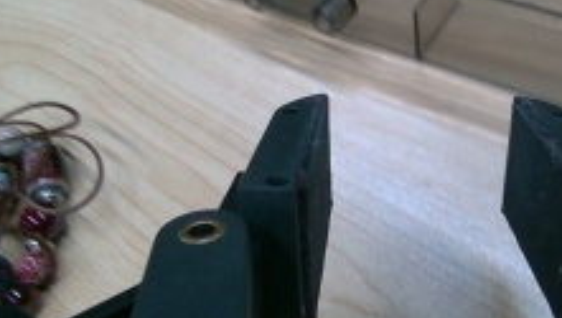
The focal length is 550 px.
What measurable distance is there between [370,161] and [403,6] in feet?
0.136

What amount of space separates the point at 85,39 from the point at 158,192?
0.240 feet

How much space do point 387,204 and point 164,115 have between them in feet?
0.232

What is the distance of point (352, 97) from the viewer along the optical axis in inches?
6.01

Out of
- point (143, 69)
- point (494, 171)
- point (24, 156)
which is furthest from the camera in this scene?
point (143, 69)

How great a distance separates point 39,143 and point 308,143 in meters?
0.098

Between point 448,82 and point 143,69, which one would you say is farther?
point 143,69

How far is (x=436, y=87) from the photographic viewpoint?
0.148 metres

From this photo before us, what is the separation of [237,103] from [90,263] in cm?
5.5

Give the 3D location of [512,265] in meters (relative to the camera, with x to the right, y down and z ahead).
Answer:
(0.050, 0.023, 0.115)

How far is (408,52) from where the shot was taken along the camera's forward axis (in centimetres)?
15.7

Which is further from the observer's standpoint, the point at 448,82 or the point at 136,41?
the point at 136,41

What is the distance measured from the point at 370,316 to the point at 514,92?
0.071 m

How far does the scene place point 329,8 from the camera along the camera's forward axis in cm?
15.0

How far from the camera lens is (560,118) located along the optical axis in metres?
0.083

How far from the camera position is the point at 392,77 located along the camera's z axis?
15.3cm

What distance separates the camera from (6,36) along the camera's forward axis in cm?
20.4

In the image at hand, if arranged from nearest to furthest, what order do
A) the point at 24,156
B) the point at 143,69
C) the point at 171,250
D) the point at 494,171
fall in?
the point at 171,250 → the point at 494,171 → the point at 24,156 → the point at 143,69

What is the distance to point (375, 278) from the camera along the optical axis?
121 millimetres

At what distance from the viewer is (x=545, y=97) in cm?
13.7

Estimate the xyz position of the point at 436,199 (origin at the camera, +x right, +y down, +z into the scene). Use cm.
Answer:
(3.7, 1.0, 12.8)

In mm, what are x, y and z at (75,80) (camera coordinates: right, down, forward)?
(-62, -25, 182)

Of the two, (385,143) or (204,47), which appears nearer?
(385,143)
